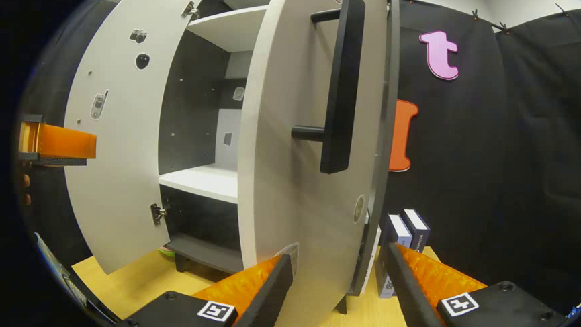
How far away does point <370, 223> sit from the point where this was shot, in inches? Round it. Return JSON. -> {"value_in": 14}
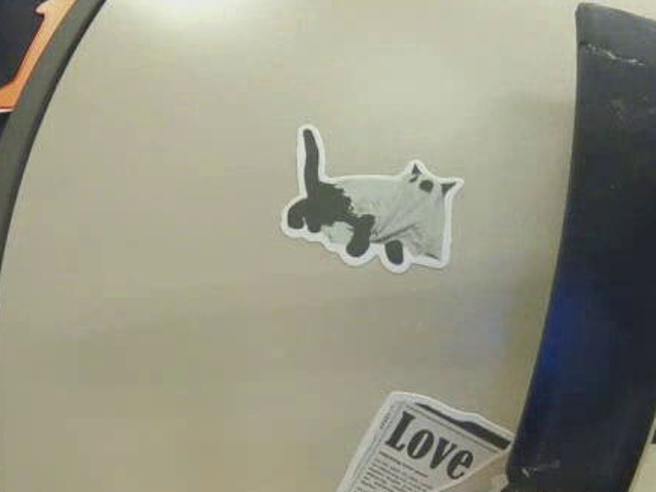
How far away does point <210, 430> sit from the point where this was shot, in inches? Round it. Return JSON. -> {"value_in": 5}
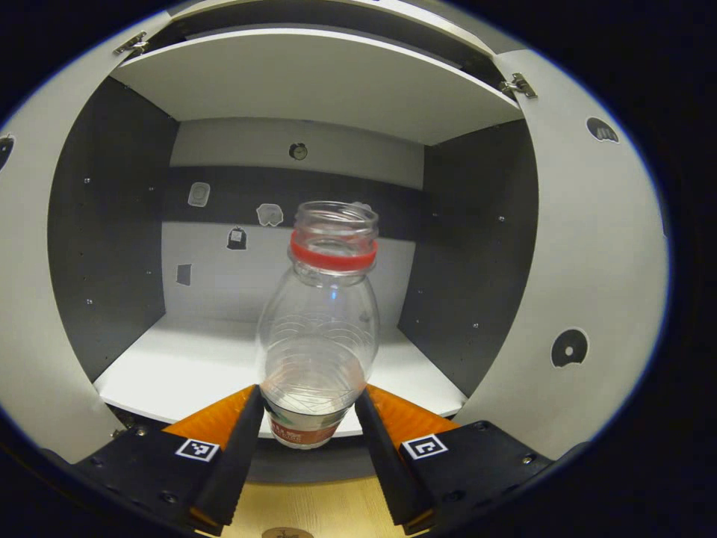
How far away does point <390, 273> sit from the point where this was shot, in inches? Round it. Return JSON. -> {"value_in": 19}
